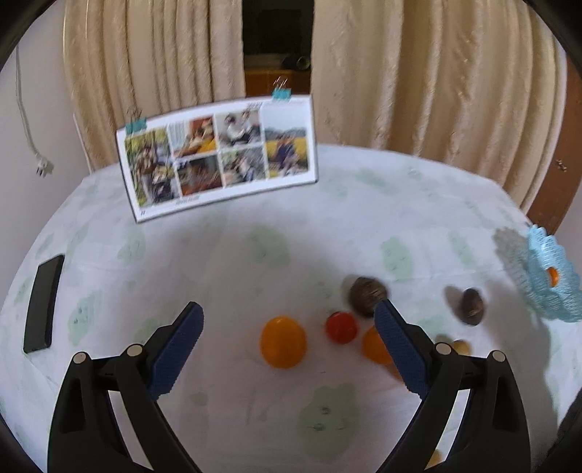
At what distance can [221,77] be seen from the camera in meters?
0.44

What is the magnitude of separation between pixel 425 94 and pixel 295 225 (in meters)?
0.55

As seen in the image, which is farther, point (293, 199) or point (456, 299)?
point (293, 199)

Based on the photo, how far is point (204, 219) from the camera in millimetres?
288

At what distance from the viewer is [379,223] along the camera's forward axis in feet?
0.94

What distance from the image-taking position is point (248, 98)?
0.27 metres

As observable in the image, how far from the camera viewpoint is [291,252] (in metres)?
0.25

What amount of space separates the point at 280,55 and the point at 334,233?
68.7 centimetres

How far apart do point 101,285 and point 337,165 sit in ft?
1.40

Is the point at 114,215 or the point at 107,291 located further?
the point at 114,215

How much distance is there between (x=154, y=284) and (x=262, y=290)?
12.1 cm

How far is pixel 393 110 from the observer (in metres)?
0.58

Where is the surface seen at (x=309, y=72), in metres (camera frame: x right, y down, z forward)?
(0.062, -0.494, 0.523)

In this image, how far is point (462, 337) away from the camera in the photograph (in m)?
0.17

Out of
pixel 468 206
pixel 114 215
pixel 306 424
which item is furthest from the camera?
pixel 468 206

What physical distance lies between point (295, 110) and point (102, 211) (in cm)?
37.6

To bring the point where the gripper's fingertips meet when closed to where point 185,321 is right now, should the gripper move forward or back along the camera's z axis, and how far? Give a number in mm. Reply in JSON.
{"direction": "back", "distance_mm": 41}

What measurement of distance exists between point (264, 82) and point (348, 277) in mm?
618

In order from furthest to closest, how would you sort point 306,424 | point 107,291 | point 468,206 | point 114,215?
point 468,206 > point 114,215 > point 107,291 > point 306,424

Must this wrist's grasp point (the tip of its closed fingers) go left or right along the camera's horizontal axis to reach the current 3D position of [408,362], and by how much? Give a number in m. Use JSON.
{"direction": "right", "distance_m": 0.047}

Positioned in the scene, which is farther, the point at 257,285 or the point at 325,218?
the point at 325,218

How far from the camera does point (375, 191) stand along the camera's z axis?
344mm

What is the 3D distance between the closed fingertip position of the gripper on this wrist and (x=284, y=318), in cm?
4.1

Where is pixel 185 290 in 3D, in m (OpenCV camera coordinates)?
(-0.105, 0.051, 0.207)

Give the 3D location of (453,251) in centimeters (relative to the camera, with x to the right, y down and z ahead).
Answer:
(23.0, 1.6, 25.0)

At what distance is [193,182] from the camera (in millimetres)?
289

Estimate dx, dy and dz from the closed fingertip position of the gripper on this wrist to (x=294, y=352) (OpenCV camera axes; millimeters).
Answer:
(4, 45, 16)
